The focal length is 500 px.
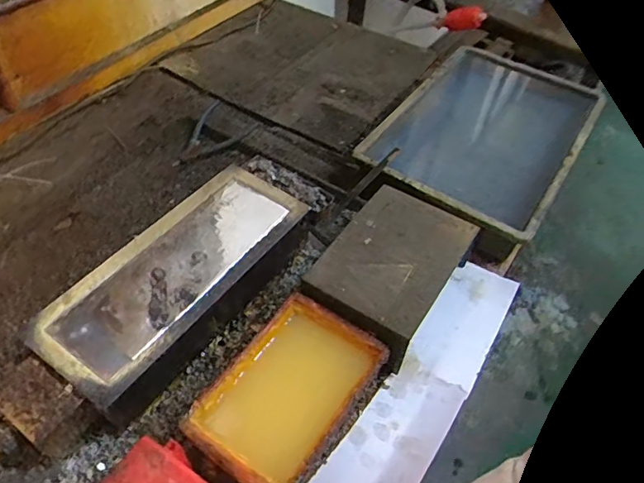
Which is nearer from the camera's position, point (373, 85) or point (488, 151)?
point (488, 151)

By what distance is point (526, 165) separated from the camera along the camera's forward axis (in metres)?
0.808

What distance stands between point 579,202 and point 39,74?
59.50 inches

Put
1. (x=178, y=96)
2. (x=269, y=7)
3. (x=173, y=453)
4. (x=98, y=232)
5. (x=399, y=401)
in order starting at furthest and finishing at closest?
(x=269, y=7)
(x=178, y=96)
(x=98, y=232)
(x=399, y=401)
(x=173, y=453)

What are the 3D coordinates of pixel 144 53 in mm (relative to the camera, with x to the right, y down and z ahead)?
(-376, -398, 1059)

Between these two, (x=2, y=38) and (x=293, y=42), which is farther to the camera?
(x=293, y=42)

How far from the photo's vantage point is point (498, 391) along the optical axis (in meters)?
1.339

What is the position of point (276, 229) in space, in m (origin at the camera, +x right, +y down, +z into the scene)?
(-0.057, -0.015, 0.632)

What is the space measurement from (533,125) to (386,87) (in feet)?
0.908

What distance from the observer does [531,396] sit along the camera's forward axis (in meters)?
1.341

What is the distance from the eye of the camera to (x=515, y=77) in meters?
0.898

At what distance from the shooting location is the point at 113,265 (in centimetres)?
58.0

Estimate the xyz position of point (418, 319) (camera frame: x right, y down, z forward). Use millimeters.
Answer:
(106, 86, 550)

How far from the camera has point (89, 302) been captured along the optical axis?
21.62 inches

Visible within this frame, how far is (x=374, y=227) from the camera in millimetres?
634

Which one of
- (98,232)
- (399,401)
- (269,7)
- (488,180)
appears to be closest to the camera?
(399,401)

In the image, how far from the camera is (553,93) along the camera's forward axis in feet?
2.832

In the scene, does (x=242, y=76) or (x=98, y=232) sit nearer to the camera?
(x=98, y=232)

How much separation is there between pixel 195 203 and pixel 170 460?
33.3 cm

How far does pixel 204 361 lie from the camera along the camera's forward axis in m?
0.594

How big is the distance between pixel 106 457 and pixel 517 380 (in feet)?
3.748

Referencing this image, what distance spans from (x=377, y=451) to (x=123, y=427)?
27.6cm

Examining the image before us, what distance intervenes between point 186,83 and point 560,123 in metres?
0.696
